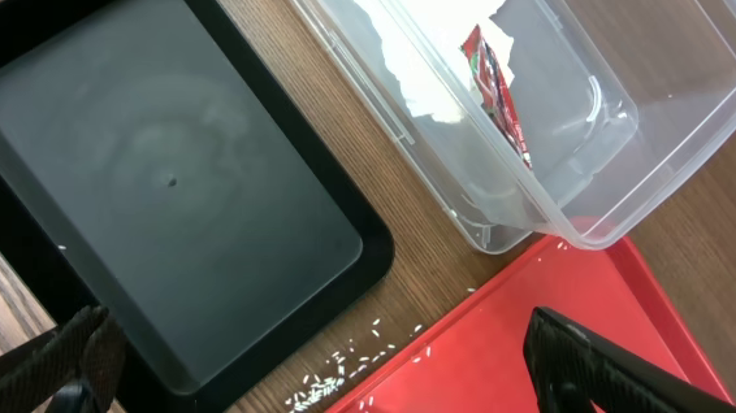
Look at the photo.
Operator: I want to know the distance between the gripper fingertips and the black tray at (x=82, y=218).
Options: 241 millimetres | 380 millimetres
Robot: 241 millimetres
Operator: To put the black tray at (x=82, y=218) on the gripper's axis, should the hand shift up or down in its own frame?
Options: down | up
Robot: down
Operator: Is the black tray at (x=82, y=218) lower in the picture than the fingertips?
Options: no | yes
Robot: no
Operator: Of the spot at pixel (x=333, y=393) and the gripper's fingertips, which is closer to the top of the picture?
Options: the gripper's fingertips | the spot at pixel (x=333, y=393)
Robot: the gripper's fingertips
